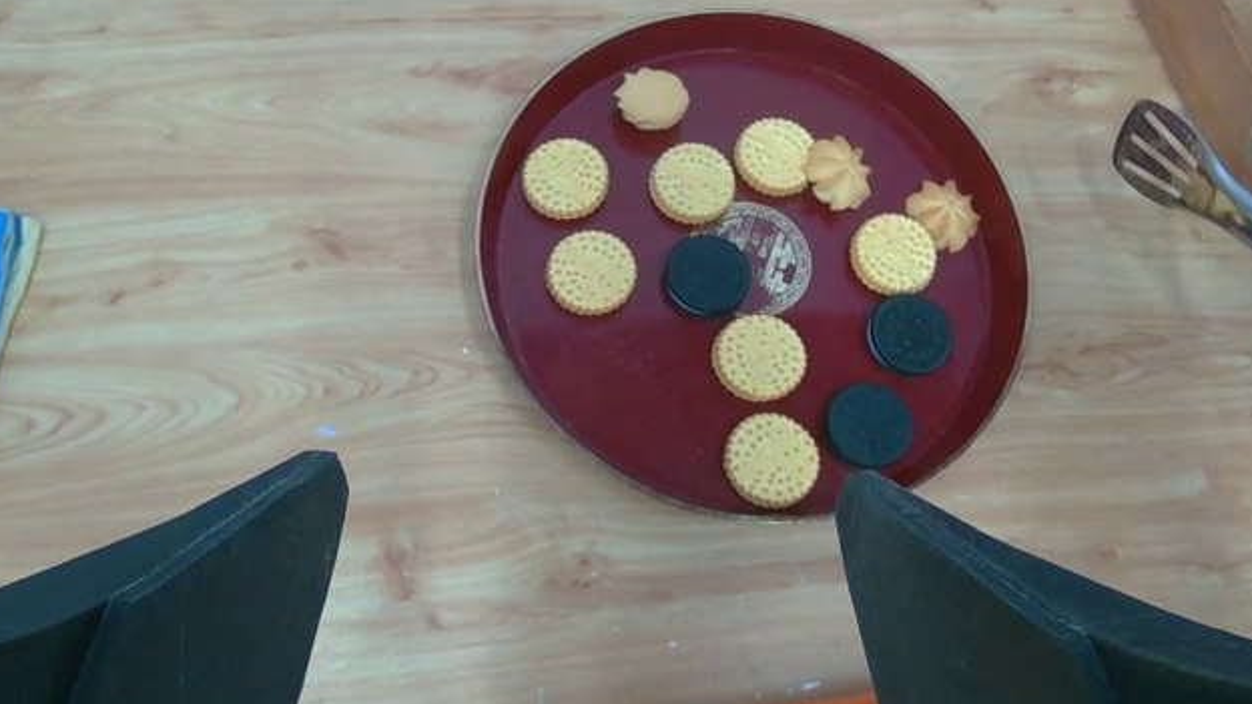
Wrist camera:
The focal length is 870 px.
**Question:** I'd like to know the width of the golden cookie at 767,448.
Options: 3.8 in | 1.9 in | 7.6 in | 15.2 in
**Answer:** 1.9 in

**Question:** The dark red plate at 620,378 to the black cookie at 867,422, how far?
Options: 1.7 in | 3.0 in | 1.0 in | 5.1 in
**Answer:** 5.1 in

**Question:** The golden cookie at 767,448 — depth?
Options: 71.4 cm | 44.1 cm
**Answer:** 44.1 cm

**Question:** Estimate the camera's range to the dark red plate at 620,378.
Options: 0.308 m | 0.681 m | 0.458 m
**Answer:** 0.458 m

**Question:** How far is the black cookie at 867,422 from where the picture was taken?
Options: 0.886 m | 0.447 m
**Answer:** 0.447 m

